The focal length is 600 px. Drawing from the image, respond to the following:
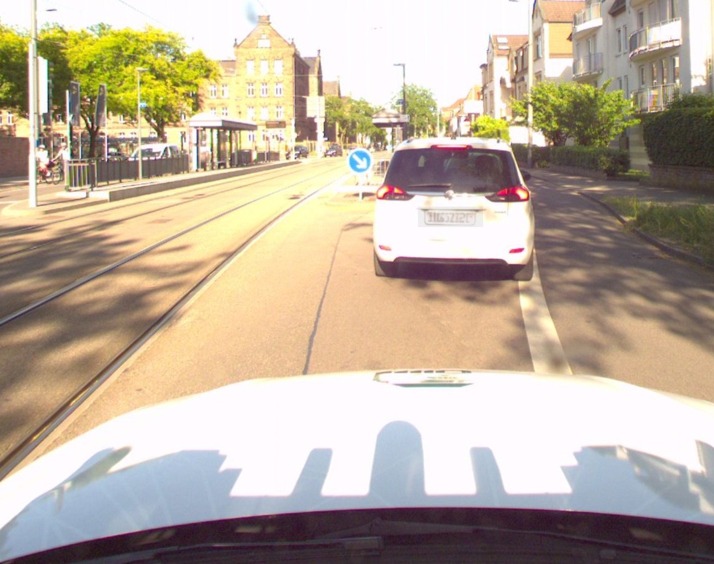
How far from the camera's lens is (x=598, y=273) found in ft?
23.3

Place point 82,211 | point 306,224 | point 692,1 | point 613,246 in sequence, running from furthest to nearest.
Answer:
point 692,1, point 82,211, point 306,224, point 613,246

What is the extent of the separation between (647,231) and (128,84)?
51286 mm

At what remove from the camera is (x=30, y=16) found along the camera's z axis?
110 ft

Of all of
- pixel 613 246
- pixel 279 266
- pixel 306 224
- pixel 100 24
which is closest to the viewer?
pixel 279 266

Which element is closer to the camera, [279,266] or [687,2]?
[279,266]

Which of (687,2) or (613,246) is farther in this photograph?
(687,2)

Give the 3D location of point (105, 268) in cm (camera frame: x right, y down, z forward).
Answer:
(-325, -25, 846)

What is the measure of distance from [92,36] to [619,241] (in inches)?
2393

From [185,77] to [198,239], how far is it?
50.1 m

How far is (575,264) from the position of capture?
7695 millimetres

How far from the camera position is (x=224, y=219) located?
1330 cm

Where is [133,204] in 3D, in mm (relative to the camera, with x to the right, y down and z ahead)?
(-6207, -2248, 17582)

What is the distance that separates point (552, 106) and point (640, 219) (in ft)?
64.4

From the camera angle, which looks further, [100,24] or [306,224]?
[100,24]

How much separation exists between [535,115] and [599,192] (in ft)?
57.7

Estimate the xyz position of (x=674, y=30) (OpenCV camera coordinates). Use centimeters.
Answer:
(1351, -1030, 2278)

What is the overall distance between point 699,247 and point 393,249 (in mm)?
4478

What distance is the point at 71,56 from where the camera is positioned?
51.6 m

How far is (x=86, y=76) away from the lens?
2084 inches

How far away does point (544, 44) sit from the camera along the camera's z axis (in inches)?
1783

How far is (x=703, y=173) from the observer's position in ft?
48.9

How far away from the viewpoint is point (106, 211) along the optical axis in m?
15.8
